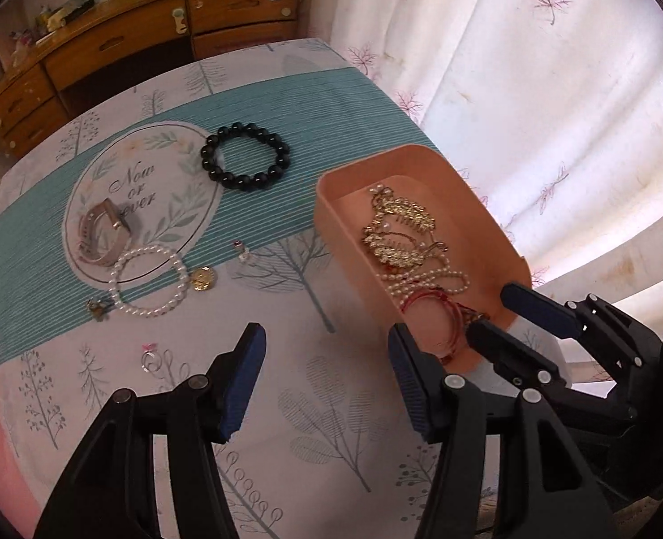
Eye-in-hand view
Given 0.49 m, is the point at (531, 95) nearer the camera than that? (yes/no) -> Yes
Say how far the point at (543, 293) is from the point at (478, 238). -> 0.153 m
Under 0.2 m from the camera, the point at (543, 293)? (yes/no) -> No
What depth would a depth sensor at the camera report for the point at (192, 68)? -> 0.296 m
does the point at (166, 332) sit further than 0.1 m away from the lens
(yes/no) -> Yes
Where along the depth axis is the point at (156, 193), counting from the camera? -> 0.222 m
